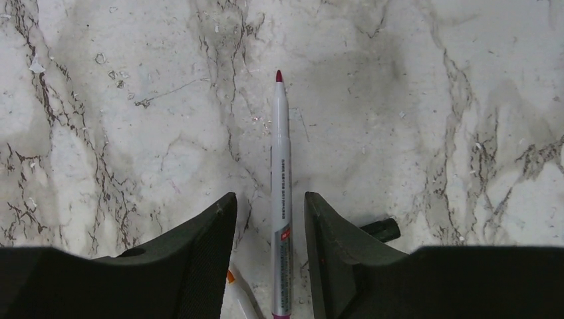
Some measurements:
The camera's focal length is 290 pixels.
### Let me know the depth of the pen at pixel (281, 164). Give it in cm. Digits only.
15.2

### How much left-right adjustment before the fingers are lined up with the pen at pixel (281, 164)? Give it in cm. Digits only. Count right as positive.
0.6

